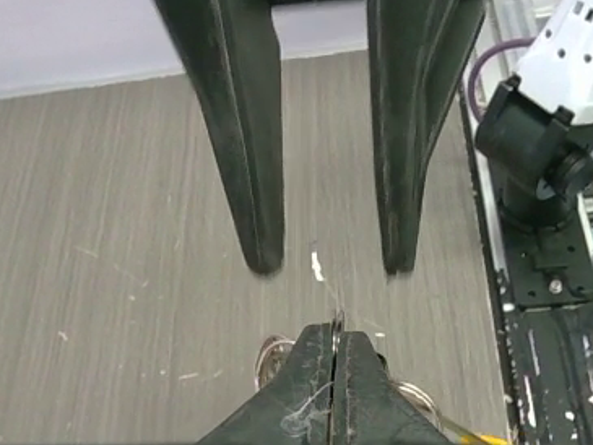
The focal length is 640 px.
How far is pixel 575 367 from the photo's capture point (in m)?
0.485

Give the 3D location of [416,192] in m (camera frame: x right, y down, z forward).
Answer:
(0.025, -0.006, 0.131)

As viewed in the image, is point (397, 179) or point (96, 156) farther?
point (96, 156)

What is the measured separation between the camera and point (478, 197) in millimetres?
595

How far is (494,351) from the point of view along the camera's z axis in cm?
50.7

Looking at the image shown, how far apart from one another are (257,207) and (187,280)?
48.7cm

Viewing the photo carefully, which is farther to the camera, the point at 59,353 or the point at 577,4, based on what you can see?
the point at 59,353

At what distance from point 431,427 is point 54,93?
31.60 inches

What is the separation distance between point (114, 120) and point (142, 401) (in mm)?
346

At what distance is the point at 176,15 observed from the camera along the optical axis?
0.124 metres

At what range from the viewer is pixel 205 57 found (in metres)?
0.126

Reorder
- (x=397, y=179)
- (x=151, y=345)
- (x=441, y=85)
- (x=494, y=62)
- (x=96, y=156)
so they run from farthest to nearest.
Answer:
(x=96, y=156) > (x=494, y=62) > (x=151, y=345) > (x=441, y=85) > (x=397, y=179)

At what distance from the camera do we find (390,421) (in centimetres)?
8.6

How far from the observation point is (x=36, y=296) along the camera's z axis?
2.083 feet

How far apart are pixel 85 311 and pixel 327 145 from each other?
289 millimetres

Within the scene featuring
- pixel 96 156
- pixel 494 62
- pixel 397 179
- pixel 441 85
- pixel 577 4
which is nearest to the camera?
pixel 397 179

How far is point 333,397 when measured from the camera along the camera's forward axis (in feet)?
0.321

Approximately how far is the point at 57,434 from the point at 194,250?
8.01 inches

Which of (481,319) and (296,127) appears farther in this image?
(296,127)

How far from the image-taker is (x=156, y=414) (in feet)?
1.768

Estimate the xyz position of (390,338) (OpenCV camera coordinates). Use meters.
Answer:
(0.081, 0.099, 0.533)

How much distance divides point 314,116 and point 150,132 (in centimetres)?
18.6

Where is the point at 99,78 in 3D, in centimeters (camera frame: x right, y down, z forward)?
(-23.9, -17.4, 80.7)
